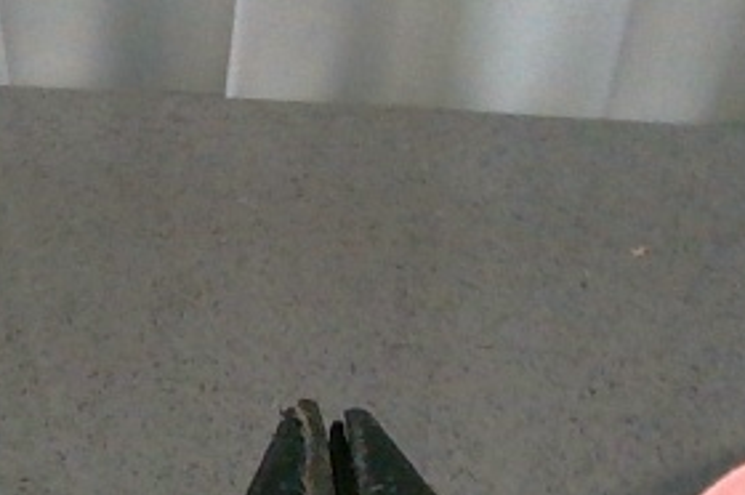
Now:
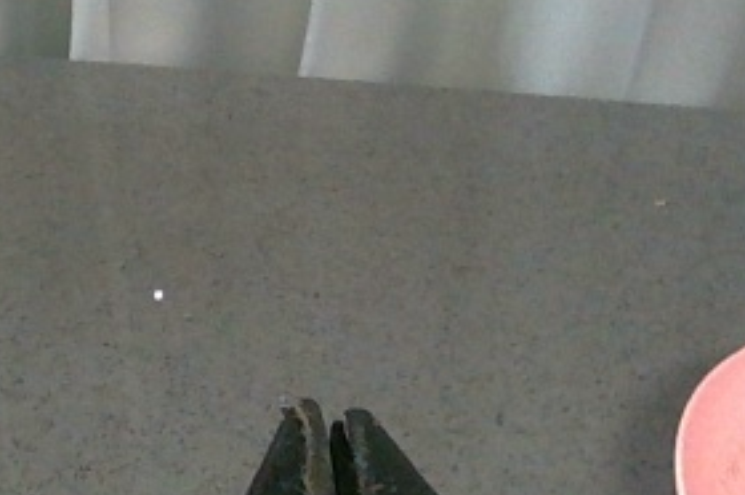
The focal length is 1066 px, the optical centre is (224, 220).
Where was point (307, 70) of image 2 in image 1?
[234, 91]
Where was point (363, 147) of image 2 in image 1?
[291, 186]
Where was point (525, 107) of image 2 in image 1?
[484, 130]
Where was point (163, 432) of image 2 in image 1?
out of view
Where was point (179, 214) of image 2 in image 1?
[66, 278]
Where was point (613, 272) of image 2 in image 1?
[577, 348]
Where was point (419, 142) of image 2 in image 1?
[357, 177]
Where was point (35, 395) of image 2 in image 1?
out of view
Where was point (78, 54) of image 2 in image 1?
out of view
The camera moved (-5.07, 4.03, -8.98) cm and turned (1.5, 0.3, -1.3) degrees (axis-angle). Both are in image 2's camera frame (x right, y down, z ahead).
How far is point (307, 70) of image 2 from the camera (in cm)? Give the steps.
Same point in image 1: (234, 91)
Lens distortion: small
Corrected for the turn = (234, 91) rotated by (-1.5, -0.3, 1.3) degrees = (231, 119)
Parallax in x = 231 − 307 = -76 px
Pixels from centre = 231 − 224 = 7 px
Depth = (focal length × move right − pixels from centre × move ahead) / parallax = (1066 × (-5.07) − 7 × (-8.98)) / (-76) = (-5404.62 − (-62.86)) / (-76) = -5341.76 / (-76) = 70.3 cm
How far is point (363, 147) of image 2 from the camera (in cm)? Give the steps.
Same point in image 1: (291, 186)
Lens distortion: small
Corrected for the turn = (291, 186) rotated by (-1.5, -0.3, 1.3) degrees = (286, 215)
Parallax in x = 286 − 363 = -77 px
Pixels from centre = 286 − 224 = 62 px
Depth = (focal length × move right − pixels from centre × move ahead) / parallax = (1066 × (-5.07) − 62 × (-8.98)) / (-77) = (-5404.62 − (-556.76)) / (-77) = -4847.86 / (-77) = 63.0 cm
